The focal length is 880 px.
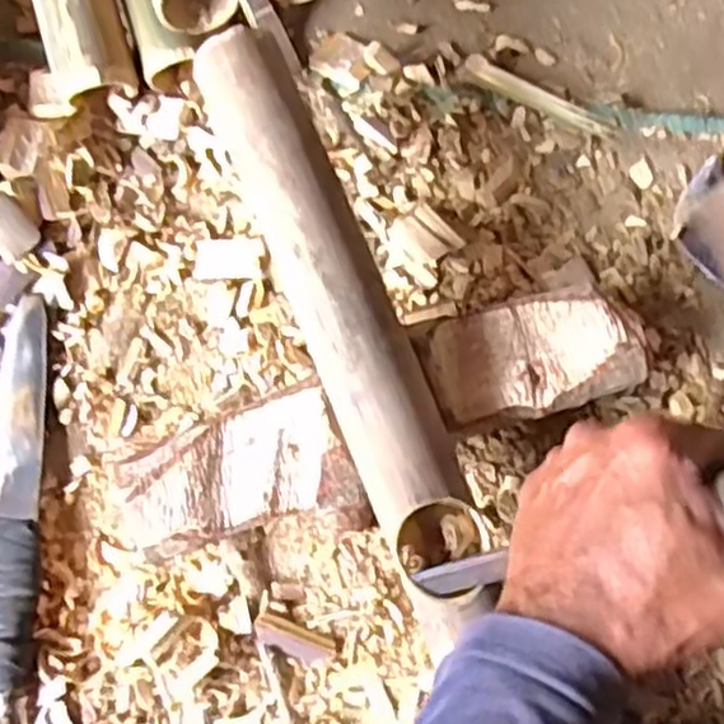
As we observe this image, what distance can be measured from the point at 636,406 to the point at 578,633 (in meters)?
0.276

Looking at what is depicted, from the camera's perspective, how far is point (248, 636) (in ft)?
1.793

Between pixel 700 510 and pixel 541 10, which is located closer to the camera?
pixel 700 510

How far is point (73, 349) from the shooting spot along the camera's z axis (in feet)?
1.992

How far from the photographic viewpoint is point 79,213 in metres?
0.632

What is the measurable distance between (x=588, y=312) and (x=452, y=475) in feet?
0.439

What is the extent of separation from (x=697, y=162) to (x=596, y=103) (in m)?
0.083

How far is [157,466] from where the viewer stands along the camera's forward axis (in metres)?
0.521

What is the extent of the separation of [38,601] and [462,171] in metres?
0.406

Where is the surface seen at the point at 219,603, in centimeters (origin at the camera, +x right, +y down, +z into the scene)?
(-8.9, 15.0, 55.3)

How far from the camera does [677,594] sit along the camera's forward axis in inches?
12.71

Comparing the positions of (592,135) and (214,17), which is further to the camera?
(592,135)

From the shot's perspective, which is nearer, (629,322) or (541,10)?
(629,322)

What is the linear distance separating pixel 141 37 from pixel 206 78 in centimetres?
13.1

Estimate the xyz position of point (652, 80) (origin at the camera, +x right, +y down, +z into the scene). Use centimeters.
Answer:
(21.3, -20.7, 64.6)

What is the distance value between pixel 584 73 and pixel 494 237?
0.501 feet

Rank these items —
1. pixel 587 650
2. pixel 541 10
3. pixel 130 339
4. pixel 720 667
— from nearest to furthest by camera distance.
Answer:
pixel 587 650, pixel 720 667, pixel 130 339, pixel 541 10

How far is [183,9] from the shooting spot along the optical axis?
1.811ft

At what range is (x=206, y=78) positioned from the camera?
0.532 metres

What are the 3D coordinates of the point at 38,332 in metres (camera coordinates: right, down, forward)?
(-0.224, -0.021, 0.611)

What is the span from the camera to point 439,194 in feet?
2.064

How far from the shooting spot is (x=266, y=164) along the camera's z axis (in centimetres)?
51.6

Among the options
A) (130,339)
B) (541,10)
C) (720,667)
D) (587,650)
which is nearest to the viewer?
(587,650)
